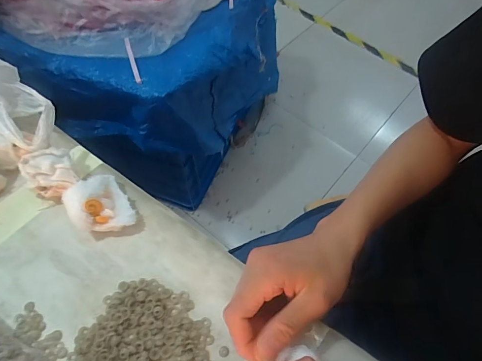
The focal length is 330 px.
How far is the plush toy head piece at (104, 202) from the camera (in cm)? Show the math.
Edge pixels: (62, 202), (131, 202)
Real size ≈ 7.2 cm
Size in pixels = 131 − 62 = 69 px
Distance from the camera = focal length × real size ÷ size in pixels = 330 × 7.2 ÷ 69 = 34.4 cm
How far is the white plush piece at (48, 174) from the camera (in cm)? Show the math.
Edge pixels: (24, 154), (60, 201)
Real size ≈ 6.4 cm
Size in pixels = √((60 − 24)² + (201 − 154)²) = 59 px
Distance from the camera = focal length × real size ÷ size in pixels = 330 × 6.4 ÷ 59 = 35.8 cm
